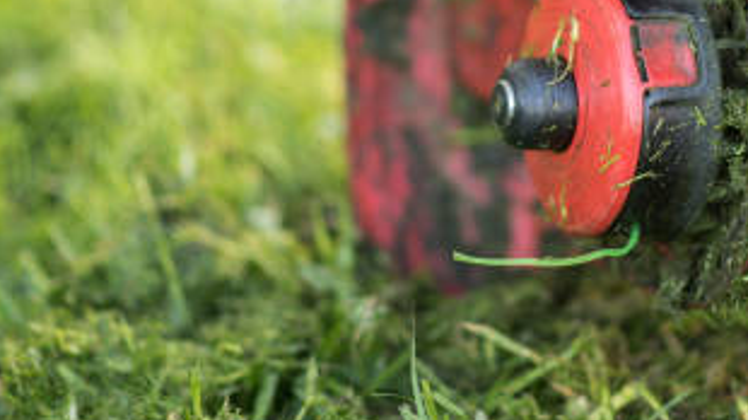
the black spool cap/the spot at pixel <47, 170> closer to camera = The black spool cap.
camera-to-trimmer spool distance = 24.5 in.
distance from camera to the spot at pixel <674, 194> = 25.1 in.
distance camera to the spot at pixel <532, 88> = 25.0 in.
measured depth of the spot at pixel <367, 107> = 33.2 in.
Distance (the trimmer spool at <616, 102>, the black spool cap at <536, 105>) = 1.1 in.
